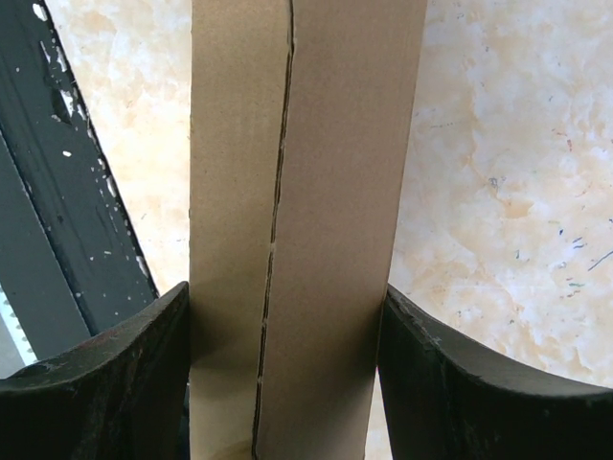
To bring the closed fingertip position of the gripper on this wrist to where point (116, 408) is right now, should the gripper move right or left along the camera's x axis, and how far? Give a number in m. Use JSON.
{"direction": "left", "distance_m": 0.028}

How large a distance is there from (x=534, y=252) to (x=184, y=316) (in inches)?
10.93

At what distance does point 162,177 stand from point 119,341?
0.761 ft

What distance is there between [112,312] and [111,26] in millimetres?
211

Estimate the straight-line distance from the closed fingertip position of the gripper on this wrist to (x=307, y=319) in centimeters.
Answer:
3.6

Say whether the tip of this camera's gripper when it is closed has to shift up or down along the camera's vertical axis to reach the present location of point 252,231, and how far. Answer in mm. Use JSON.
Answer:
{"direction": "up", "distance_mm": 21}

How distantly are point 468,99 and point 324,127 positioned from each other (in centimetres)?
21.7

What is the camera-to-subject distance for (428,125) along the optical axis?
0.947 ft

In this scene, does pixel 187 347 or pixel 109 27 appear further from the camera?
pixel 109 27

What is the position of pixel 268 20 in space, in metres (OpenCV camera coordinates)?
(-0.009, -0.049, 0.097)

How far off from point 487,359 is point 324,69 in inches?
2.96

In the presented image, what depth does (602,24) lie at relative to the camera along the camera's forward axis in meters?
0.27

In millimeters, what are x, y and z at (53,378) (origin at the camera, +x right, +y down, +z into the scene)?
(-42, 24, 67)

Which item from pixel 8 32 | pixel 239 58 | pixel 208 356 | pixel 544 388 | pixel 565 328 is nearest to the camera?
pixel 544 388

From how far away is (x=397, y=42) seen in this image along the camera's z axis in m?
0.11

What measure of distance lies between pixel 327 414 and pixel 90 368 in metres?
0.07

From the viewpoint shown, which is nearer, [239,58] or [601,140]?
[239,58]

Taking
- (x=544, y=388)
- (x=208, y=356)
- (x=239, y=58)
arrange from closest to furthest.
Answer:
1. (x=544, y=388)
2. (x=239, y=58)
3. (x=208, y=356)

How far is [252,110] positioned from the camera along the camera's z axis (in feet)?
0.34

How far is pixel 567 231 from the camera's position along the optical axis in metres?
0.30

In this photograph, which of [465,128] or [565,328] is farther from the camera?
[565,328]

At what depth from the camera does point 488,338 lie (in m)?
0.33

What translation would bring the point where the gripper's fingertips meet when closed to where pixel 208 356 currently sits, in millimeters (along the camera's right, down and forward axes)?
(-22, 16, -27)

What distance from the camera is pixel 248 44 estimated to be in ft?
0.33

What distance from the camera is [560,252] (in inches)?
12.10

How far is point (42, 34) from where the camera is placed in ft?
0.92

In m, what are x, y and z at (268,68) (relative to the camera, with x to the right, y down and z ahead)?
(-0.009, -0.039, 0.099)
